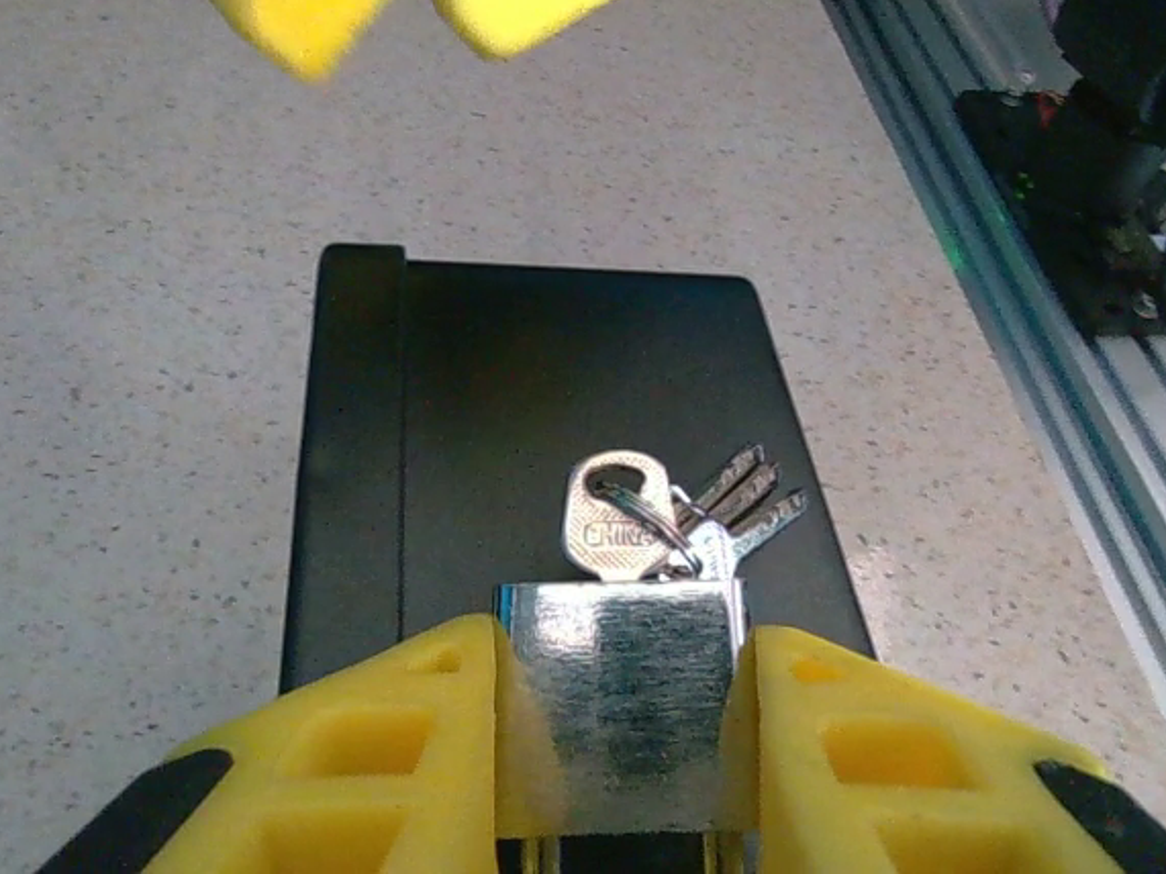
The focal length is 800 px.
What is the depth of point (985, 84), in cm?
54.3
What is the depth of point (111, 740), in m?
0.254
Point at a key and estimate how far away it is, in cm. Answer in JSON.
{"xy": [623, 536], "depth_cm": 10.0}
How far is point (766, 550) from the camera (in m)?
0.121
